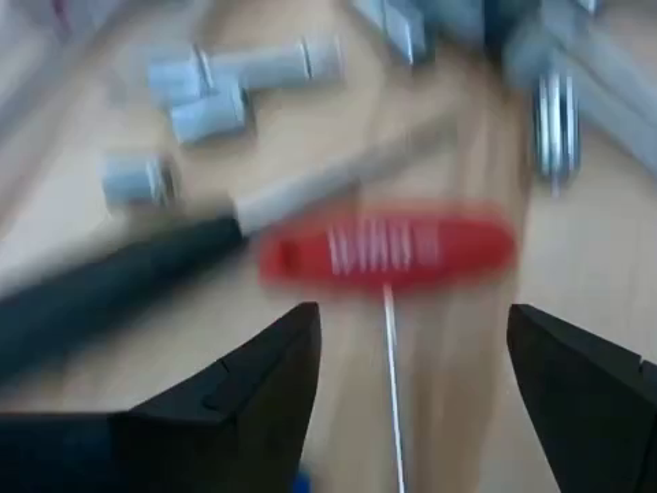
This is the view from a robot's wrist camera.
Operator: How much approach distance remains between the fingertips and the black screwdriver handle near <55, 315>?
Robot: That'd be 0.016 m.
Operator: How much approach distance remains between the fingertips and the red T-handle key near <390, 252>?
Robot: That'd be 0.026 m.
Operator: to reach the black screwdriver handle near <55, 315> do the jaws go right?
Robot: no
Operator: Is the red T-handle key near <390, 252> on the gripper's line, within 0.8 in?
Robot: yes
